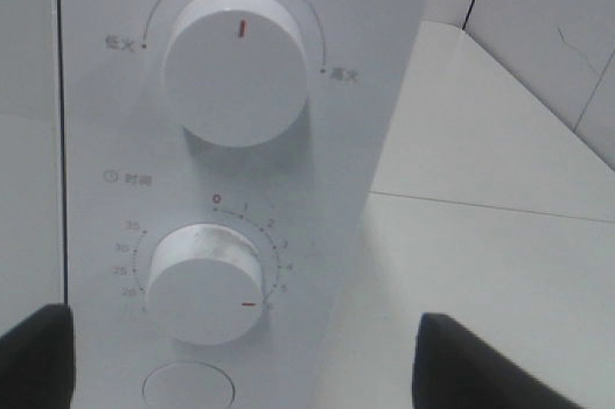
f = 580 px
Quick check: is the end effector to the right of the timer knob at (207, 283)? Return a boolean.
True
Looking at the photo, should the gripper move up or down to increase its distance from the round button?
up
Should the robot shift its gripper right or left to make more space between the gripper and the round button?
right
Relative to where the power knob at (237, 67) is, is the round button closer to the lens or farther from it?
farther
Compared to the round button, is the timer knob at (207, 283) down or up on screen?
up
